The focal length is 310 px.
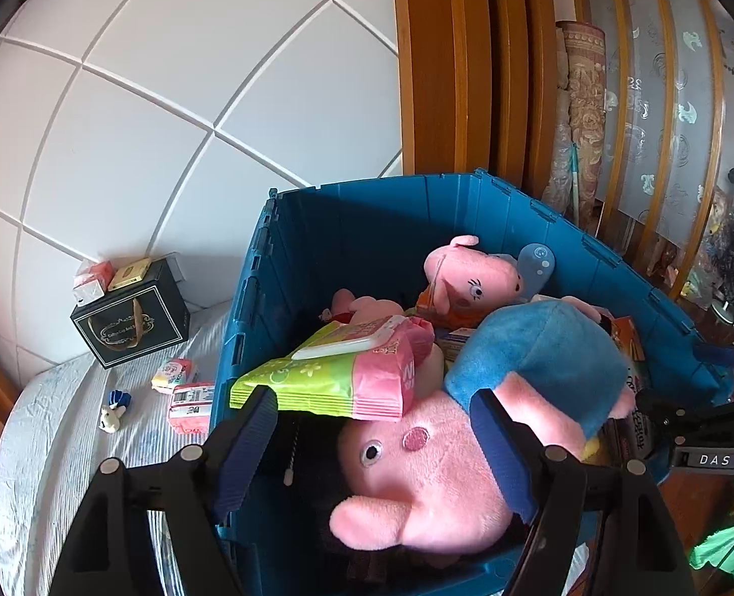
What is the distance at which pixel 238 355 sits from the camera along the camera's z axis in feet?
0.61

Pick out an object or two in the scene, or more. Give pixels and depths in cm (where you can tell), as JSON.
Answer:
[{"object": "tiny figurine", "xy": [113, 411]}, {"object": "blue dress", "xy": [547, 354], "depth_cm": 13.1}, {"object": "black gift box", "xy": [131, 321], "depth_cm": 54.2}, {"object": "striped cloth", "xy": [45, 462]}, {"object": "blue plastic crate", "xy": [372, 221], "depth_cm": 55.7}]

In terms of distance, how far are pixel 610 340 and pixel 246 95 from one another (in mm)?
719

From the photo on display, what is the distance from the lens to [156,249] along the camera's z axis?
0.61 meters

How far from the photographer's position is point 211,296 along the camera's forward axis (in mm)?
734

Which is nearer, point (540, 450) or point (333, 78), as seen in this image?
point (540, 450)

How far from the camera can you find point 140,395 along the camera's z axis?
0.51 metres

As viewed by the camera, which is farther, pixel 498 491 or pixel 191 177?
pixel 191 177

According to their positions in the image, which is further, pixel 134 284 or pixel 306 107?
pixel 306 107

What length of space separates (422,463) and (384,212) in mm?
485

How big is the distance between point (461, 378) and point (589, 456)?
0.10 meters

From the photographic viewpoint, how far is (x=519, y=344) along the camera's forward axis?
0.14 metres

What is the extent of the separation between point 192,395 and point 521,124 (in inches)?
37.74

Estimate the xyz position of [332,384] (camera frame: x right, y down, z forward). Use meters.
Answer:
(-0.017, 0.042, 0.145)

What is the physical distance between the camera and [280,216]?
43.7 centimetres

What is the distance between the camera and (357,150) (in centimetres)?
69.4

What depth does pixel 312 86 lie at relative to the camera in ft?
1.85

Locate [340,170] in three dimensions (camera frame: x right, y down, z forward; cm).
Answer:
(-6.4, -31.1, 70.5)
